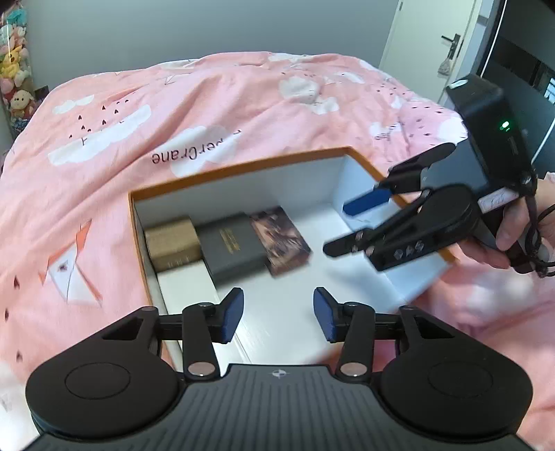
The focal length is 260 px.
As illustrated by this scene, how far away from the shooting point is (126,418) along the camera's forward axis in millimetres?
37

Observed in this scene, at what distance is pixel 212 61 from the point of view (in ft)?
2.526

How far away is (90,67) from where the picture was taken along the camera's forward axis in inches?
45.34

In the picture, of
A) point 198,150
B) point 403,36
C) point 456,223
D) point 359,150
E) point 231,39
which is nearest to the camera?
point 456,223

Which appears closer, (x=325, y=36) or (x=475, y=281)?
(x=475, y=281)

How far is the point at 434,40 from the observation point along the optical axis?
1.416m

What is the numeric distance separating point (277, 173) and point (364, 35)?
7.725ft

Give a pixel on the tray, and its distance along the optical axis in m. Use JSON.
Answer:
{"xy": [239, 170], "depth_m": 0.281}

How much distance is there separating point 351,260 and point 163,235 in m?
0.253

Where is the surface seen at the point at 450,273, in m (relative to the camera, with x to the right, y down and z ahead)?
(0.242, 0.059, 0.303)

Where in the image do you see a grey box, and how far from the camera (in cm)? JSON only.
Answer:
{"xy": [231, 244], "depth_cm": 30.6}

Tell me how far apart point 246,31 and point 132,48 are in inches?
32.60

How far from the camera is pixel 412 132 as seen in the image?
0.535m

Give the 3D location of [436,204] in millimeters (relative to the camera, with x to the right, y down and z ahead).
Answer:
(108, -18, 154)

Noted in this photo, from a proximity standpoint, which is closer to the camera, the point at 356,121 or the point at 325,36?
the point at 356,121

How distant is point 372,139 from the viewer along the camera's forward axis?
0.611 m

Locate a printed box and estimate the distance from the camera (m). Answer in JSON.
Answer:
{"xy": [283, 239], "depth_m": 0.335}

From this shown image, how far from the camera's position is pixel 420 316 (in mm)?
84

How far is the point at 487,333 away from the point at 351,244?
0.888 ft

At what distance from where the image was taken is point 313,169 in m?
0.340

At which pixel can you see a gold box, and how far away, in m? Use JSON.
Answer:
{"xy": [172, 243], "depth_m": 0.264}
